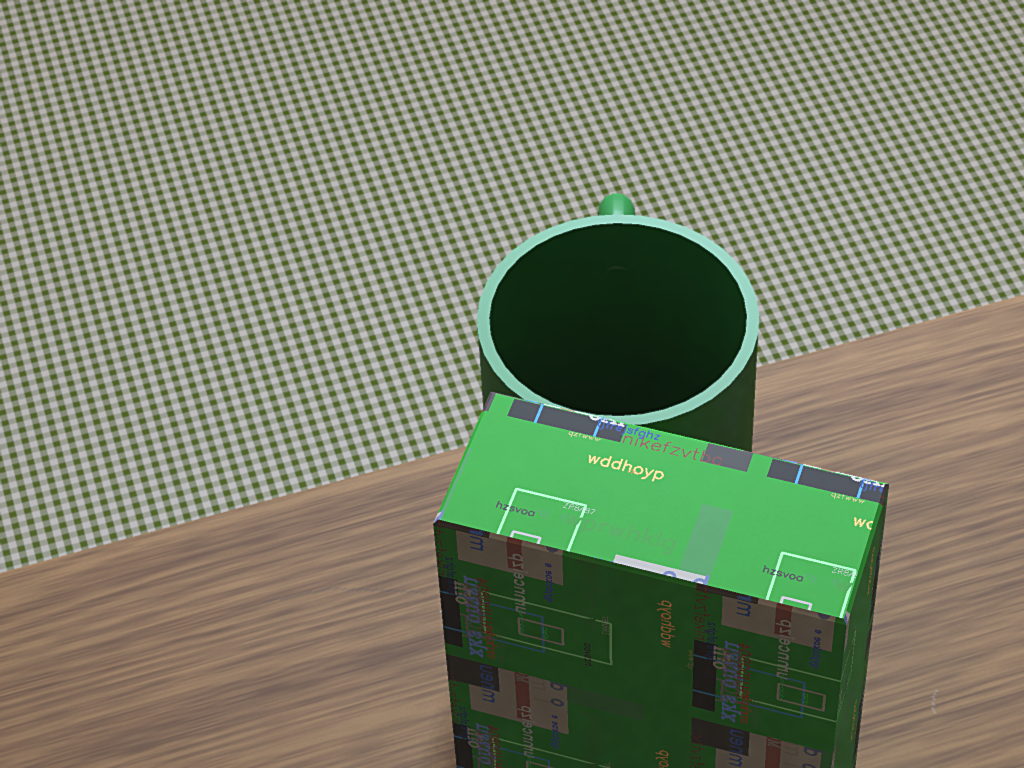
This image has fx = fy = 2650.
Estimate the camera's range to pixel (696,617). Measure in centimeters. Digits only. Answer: 52.4
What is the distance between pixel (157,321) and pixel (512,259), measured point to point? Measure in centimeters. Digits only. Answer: 106.4
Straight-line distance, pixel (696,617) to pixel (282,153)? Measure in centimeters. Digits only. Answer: 130.3
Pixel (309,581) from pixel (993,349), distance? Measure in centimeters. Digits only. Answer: 21.2
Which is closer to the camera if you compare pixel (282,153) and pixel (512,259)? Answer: pixel (512,259)
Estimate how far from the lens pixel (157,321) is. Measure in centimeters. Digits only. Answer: 170.3
